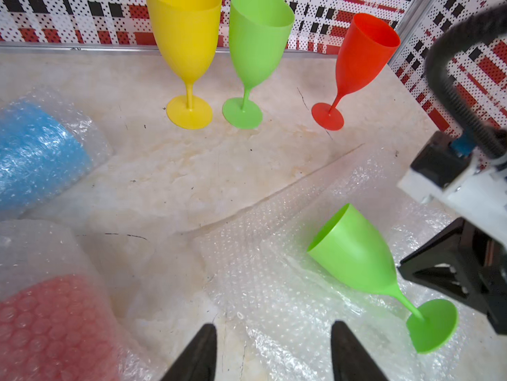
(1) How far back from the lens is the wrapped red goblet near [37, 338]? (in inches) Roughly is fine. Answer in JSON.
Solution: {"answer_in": 6}
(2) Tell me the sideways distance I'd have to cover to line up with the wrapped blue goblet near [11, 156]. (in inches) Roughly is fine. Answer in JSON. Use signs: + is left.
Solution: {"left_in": 10}
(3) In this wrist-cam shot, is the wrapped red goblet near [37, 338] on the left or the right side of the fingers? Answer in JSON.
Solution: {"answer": "left"}
